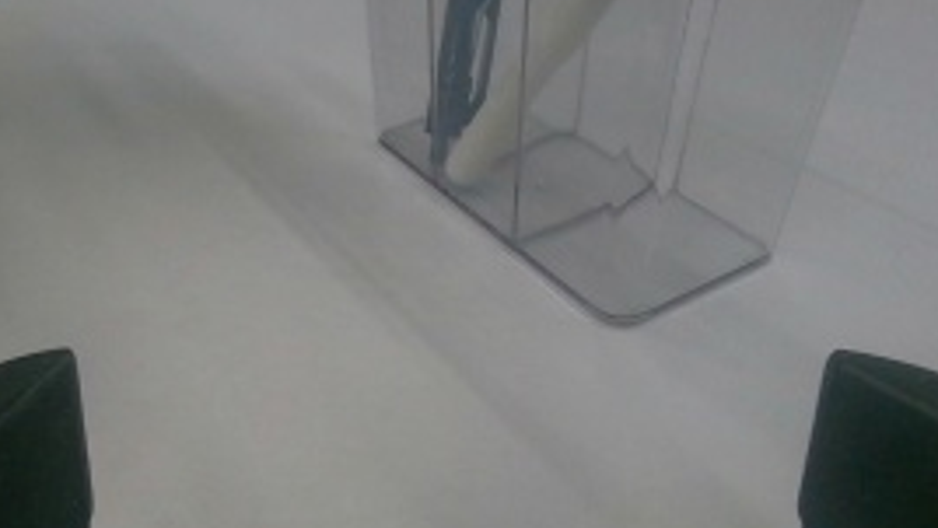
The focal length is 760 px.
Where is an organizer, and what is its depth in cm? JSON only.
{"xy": [610, 43], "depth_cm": 15.2}
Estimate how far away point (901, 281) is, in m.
0.20
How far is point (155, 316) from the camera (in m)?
0.21
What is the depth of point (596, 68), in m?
0.16
